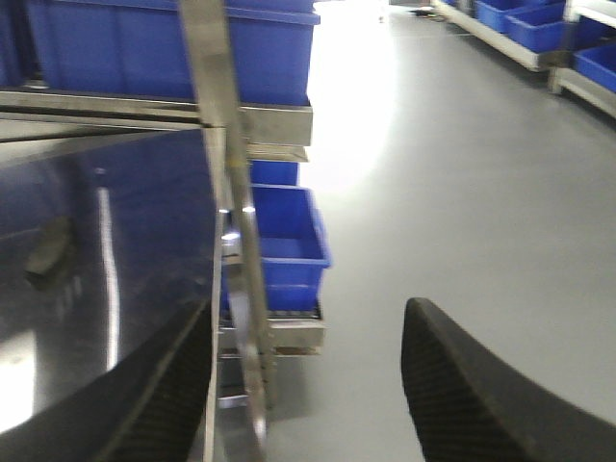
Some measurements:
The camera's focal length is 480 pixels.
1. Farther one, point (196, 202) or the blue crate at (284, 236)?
Probably the blue crate at (284, 236).
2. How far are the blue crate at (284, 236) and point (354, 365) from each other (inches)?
Just about 17.8 inches.
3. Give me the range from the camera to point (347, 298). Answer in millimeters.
About 1534 millimeters from the camera.
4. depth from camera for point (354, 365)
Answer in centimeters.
132.6 centimeters or so.
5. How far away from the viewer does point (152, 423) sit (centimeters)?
7.7 centimeters or so.
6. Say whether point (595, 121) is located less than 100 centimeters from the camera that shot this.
No.
